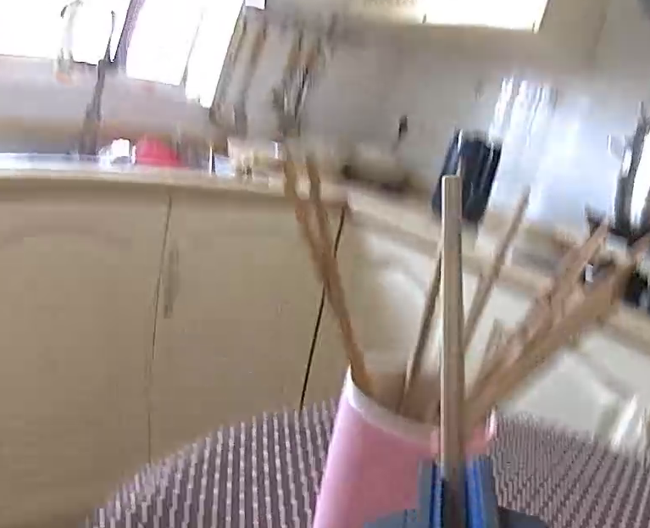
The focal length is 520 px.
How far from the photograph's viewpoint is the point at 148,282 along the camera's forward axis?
938 millimetres

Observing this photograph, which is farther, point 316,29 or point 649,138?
point 316,29

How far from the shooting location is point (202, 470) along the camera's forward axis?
318mm

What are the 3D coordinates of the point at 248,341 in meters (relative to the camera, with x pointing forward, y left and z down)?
(1.140, 0.171, 0.166)

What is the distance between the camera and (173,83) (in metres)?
1.48

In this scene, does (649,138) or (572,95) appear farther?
(572,95)

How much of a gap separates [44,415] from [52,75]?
838mm

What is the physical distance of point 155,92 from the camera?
1359 millimetres

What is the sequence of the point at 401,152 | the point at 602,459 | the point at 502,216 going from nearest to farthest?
the point at 602,459 → the point at 502,216 → the point at 401,152

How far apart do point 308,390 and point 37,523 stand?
745mm

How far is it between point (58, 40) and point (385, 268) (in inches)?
42.30

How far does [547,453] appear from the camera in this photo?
420 millimetres

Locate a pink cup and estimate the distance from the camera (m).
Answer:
(364,472), 0.238 m

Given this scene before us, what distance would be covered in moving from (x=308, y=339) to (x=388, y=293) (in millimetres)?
255

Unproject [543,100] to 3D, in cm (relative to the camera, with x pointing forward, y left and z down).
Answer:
(142.7, -62.7, -51.4)

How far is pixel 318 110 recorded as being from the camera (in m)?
1.72

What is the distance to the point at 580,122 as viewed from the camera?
1336 mm

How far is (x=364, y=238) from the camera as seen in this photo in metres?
1.15
